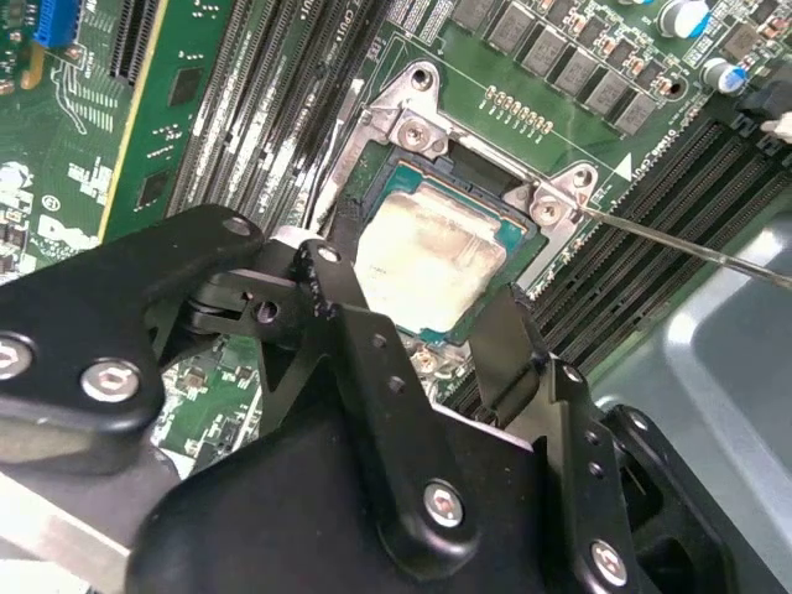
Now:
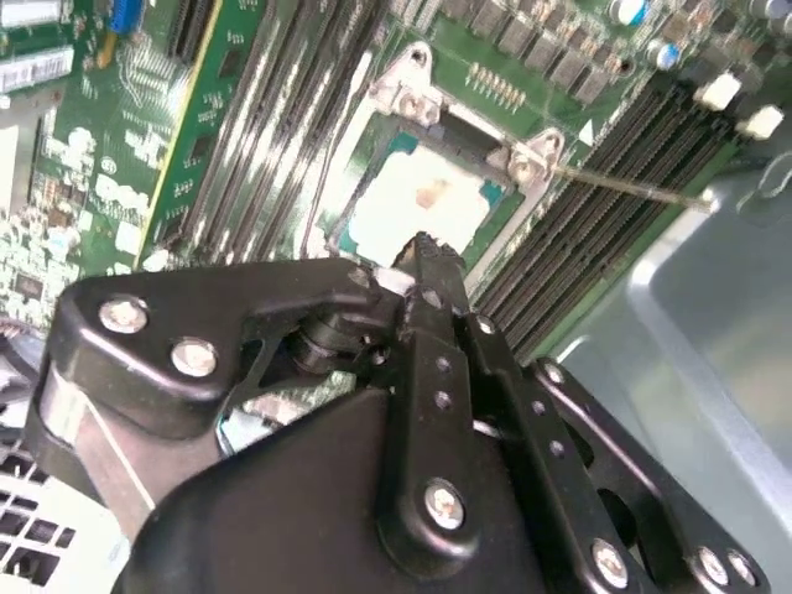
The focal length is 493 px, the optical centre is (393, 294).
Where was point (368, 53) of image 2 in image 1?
[361, 70]
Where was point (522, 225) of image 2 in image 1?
[544, 271]
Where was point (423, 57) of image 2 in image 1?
[428, 77]
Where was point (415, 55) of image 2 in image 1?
[418, 74]
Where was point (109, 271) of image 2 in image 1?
hidden
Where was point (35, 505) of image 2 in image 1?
out of view
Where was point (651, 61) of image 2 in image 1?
[708, 81]
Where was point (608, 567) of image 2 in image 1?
on the gripper
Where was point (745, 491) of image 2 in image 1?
out of view
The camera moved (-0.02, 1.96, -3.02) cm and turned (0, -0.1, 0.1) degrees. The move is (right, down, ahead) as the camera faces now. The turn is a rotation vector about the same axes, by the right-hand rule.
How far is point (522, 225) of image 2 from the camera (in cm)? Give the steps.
Same point in image 1: (544, 271)
Lens distortion: small
Without the rotation = (544, 271) rotated by (0, 0.1, -0.1) degrees = (545, 271)
Parallax in y = 271 - 225 = 46 px
Pixels from centre = 271 - 294 = -23 px
Depth = (focal length · move down - pixels from centre · move ahead) / parallax = (493 · 1.96 - (-23) · (-3.02)) / 46 = (966.28 - 69.46) / 46 = 896.82 / 46 = 19.5 cm
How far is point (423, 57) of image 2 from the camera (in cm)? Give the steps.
Same point in image 1: (428, 77)
Lens distortion: small
Without the rotation = (428, 77) rotated by (0, 0.1, -0.1) degrees = (428, 77)
Parallax in y = 77 - 57 = 20 px
Pixels from centre = 77 - 294 = -217 px
Depth = (focal length · move down - pixels from centre · move ahead) / parallax = (493 · 1.96 - (-217) · (-3.02)) / 20 = (966.28 - 655.34) / 20 = 310.94 / 20 = 15.5 cm
